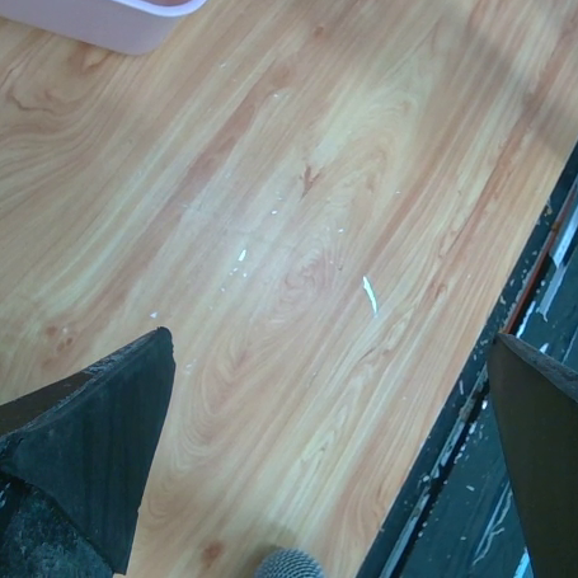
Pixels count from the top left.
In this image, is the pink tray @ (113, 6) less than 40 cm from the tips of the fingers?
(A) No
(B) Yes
B
